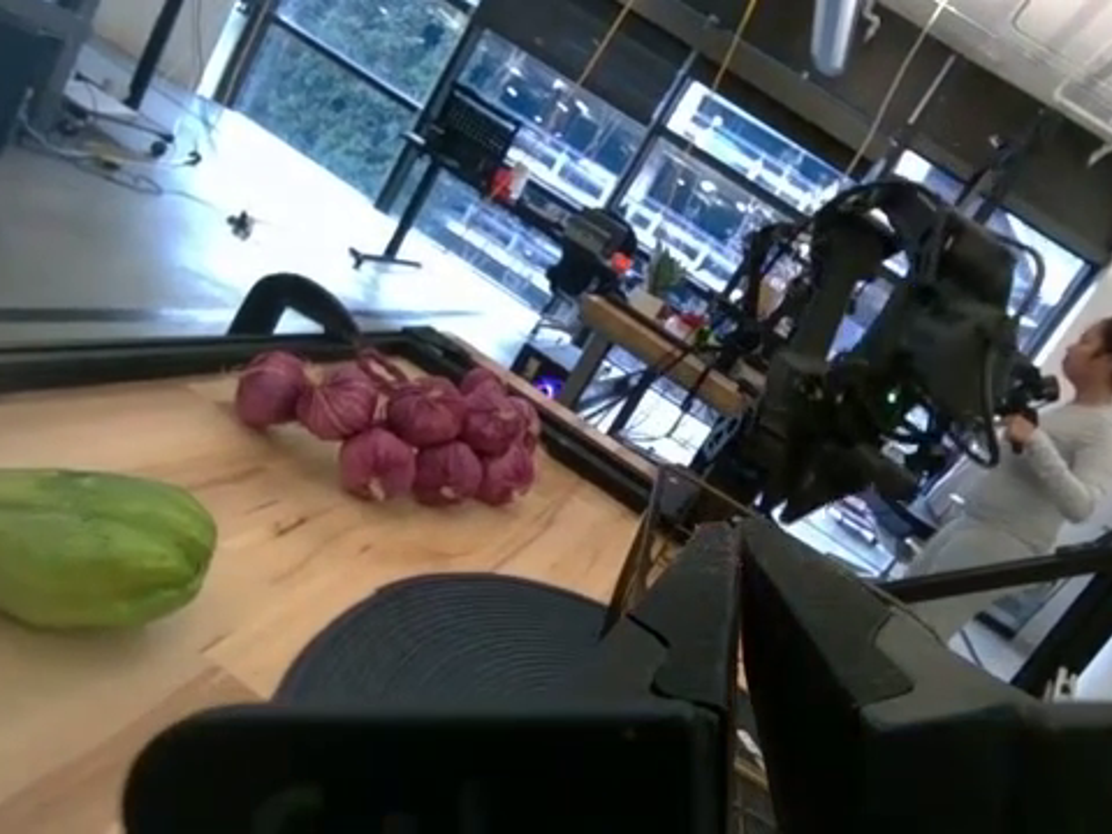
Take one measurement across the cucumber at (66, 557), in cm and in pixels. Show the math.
Real size ≈ 5.9 cm
Opposite edges: (66, 471), (66, 626)
Size in the image = 626 − 471 = 155 px
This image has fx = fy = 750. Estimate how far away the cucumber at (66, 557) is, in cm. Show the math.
Depth = focal length × real size ÷ size in the image = 750 × 5.9 ÷ 155 = 28.5 cm
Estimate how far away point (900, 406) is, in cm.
59.1
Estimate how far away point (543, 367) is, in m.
3.032
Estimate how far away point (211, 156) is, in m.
4.359
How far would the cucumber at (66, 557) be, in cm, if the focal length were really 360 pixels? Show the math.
Depth = focal length × real size ÷ size in the image = 360 × 5.9 ÷ 155 = 13.7 cm
